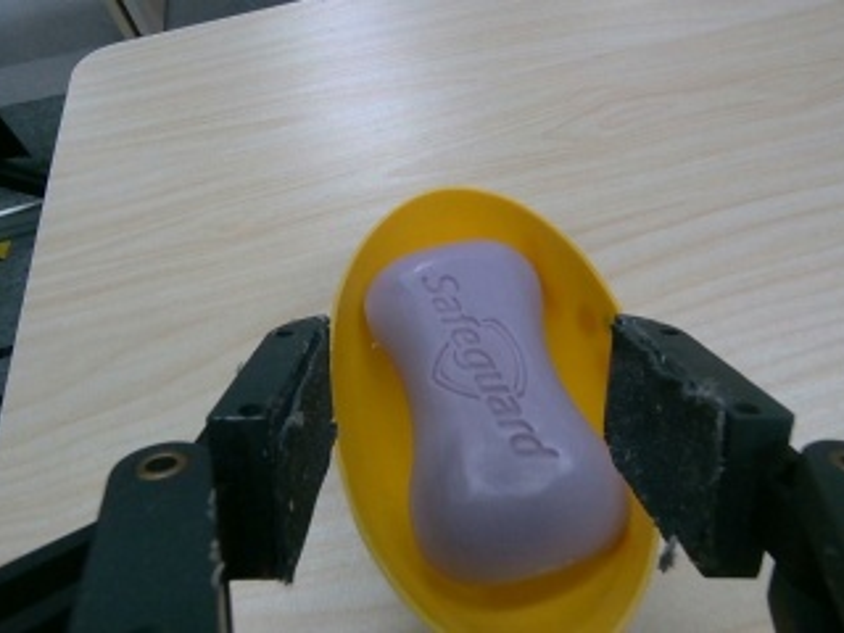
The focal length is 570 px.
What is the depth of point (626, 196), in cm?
24.3
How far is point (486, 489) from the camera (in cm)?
12.4
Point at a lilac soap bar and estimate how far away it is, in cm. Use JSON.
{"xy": [520, 494], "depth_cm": 12.4}
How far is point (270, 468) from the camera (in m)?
0.071
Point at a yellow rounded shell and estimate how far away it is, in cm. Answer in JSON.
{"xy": [586, 600], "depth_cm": 12.6}
